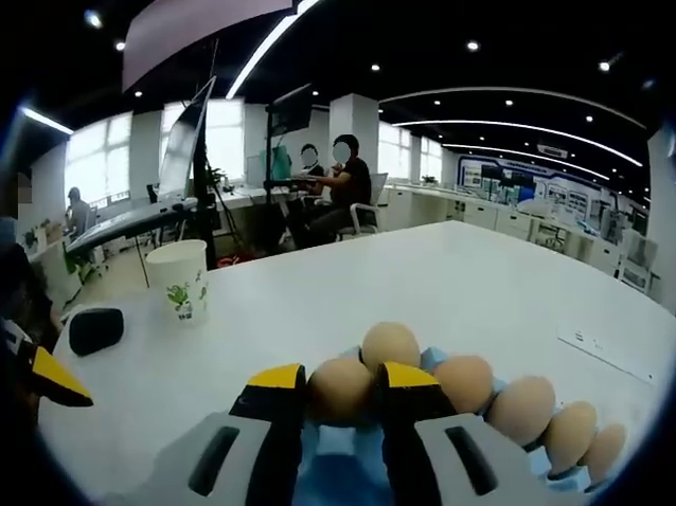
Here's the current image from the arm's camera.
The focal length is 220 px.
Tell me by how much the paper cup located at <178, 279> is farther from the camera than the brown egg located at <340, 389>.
8.2 cm.
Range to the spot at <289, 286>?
30.1 cm, roughly.
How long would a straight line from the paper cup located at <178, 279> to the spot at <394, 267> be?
Looks like 31.8 cm.
